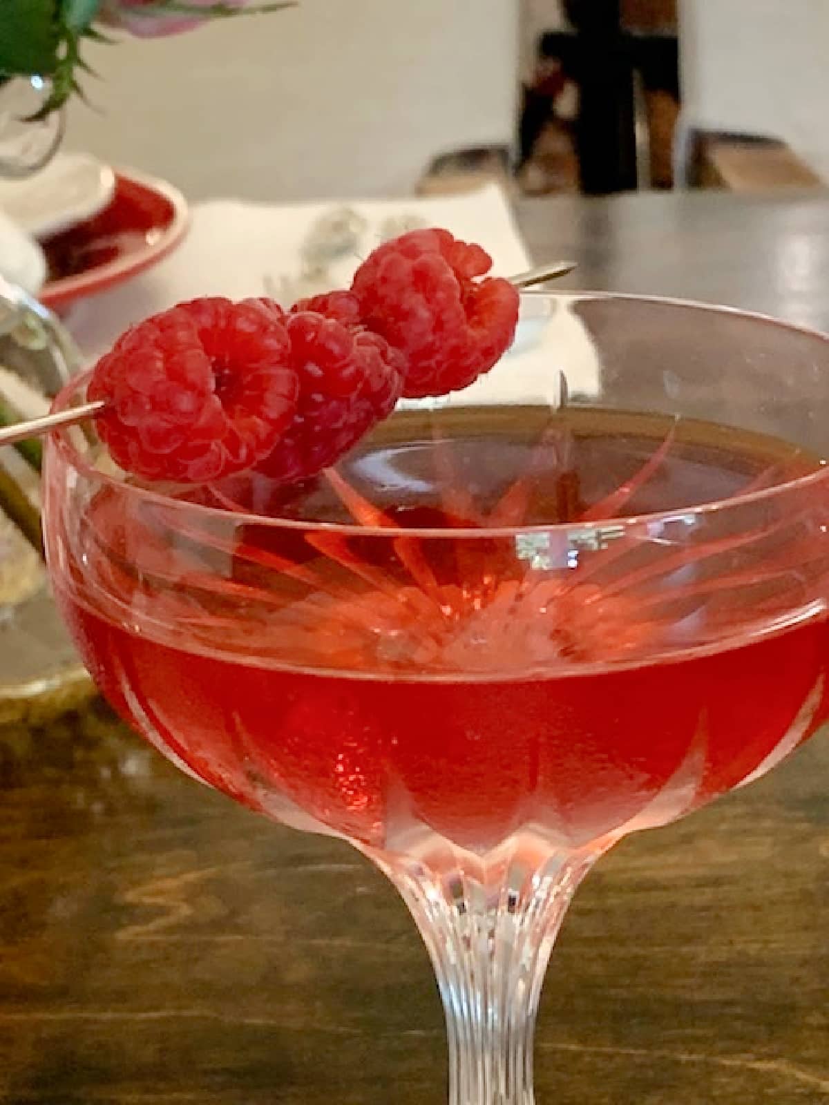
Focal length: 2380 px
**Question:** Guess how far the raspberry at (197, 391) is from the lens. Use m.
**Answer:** 0.258 m from the camera.

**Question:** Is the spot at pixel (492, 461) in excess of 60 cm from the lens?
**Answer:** No

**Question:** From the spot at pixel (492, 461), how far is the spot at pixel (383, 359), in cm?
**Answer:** Roughly 4.1 cm.

